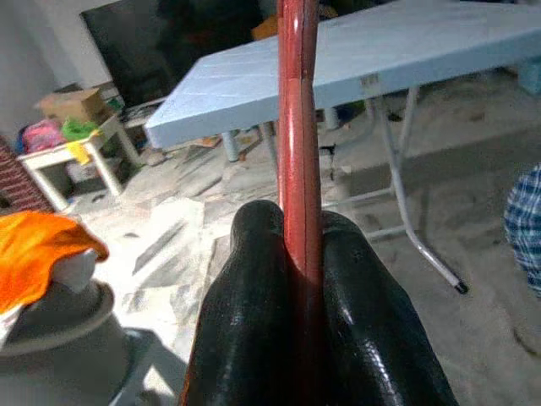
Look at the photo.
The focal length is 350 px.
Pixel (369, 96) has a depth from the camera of 22.1 inches.
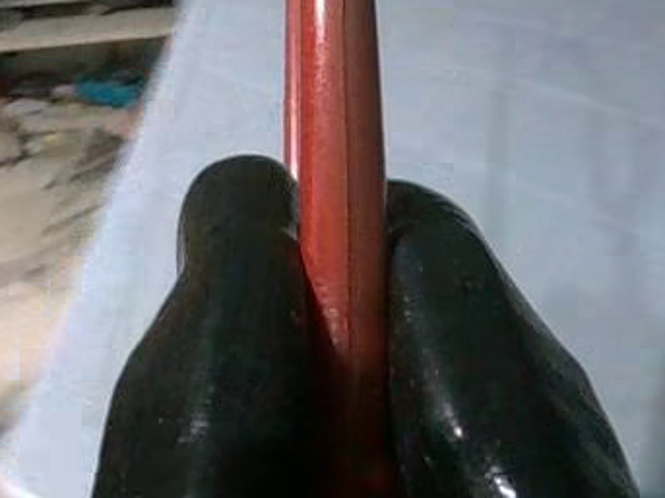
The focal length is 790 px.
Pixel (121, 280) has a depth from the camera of 13.2 inches.
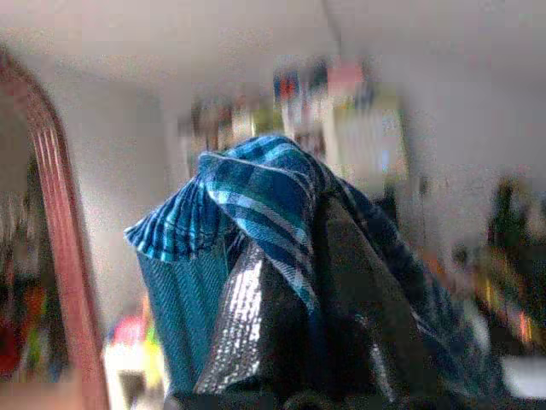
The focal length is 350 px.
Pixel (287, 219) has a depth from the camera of 2.6 inches.
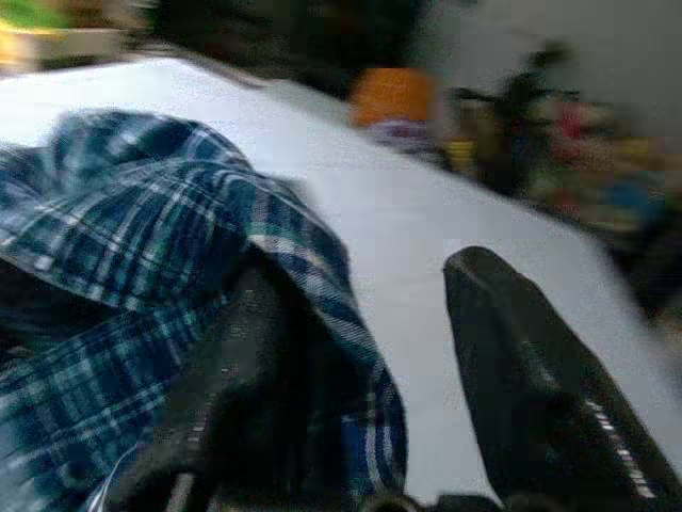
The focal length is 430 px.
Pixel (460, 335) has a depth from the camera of 3.4 inches.
